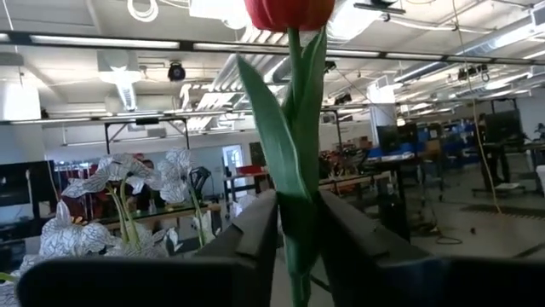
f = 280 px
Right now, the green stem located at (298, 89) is 0.046m from the gripper tips.
